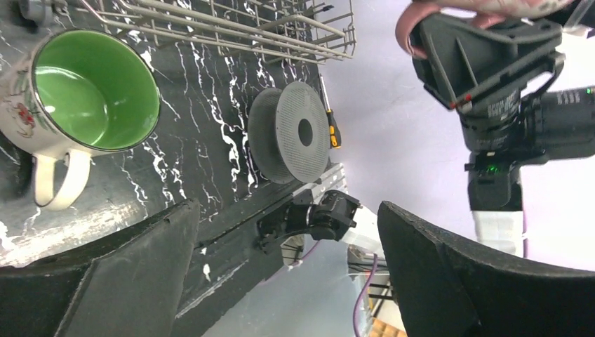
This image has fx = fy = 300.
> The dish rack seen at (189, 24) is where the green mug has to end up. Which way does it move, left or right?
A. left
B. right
B
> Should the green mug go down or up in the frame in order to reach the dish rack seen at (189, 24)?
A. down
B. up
B
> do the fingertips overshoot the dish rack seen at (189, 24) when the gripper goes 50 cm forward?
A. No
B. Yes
B
